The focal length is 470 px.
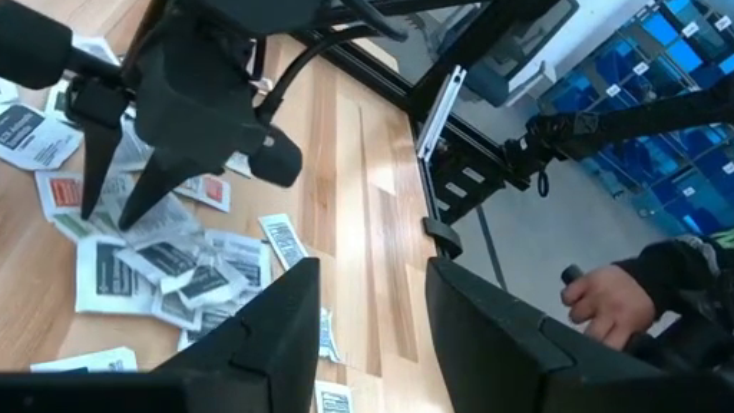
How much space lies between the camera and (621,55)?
4101 millimetres

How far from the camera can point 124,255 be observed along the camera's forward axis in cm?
28.0

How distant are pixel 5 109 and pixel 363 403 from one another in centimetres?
31.6

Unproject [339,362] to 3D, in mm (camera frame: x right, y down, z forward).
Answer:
(-21, 115, 345)

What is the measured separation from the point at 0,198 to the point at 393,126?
505 mm

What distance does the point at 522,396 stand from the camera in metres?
0.07

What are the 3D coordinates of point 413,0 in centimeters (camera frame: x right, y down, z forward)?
(6.0, -27.0, 61.1)

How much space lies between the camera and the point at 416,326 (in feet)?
1.41

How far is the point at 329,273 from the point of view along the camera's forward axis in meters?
0.40

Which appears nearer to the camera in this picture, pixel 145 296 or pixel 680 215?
pixel 145 296

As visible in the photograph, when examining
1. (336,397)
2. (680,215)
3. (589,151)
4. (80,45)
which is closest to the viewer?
(336,397)

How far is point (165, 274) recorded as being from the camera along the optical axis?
290 mm

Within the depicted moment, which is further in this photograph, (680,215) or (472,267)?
(680,215)

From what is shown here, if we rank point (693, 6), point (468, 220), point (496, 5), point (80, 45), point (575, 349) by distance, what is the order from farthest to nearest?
point (693, 6), point (468, 220), point (496, 5), point (80, 45), point (575, 349)

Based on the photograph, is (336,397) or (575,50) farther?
(575,50)

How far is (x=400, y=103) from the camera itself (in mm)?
730

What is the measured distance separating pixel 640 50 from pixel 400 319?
4.51m

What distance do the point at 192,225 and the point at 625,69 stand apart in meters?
4.62

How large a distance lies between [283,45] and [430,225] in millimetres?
307

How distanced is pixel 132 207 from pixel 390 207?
0.30 meters

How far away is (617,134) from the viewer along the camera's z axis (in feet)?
2.44

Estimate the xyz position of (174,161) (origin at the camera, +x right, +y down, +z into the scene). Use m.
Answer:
(-0.114, -0.027, 0.265)

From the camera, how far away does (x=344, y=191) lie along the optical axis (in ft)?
1.61
